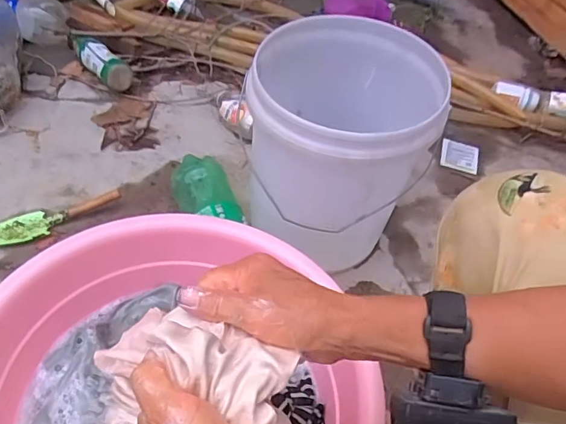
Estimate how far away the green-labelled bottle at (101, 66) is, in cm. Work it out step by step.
Edge pixels: (70, 35), (130, 87)
Physical size ≈ 19.0 cm
Size in the image = √((130 − 70)² + (87 − 35)²) = 79 px
Focal length ≈ 480 px
Distance = focal length × physical size / size in the image = 480 × 19.0 / 79 = 115.4 cm
